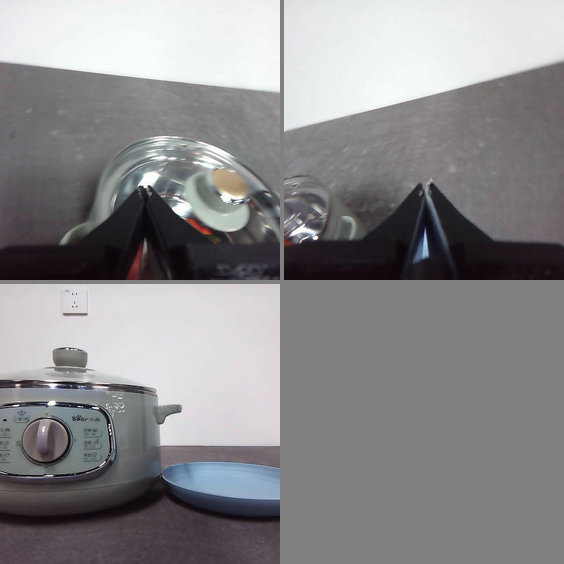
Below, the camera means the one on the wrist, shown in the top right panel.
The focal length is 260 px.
The additional distance from the camera to the steamer seen at [287, 209], beyond point [329, 227], is 12 cm.
The additional distance from the camera to point [479, 84], beyond point [403, 156], is 12 cm.
The additional distance from the camera to point [288, 34], beyond point [386, 190], is 21 cm.
From where the picture was taken, point [394, 51] is about 76 cm away.
Measured in 3D, the distance from the steamer seen at [287, 209] to point [386, 190] is 19 cm.
The segment joining point [403, 156] and point [444, 121] has a length of 14 cm.
Along the camera's viewing axis, point [444, 121] is 69 cm out.
Point [288, 34] and point [394, 51] are 32 cm apart.
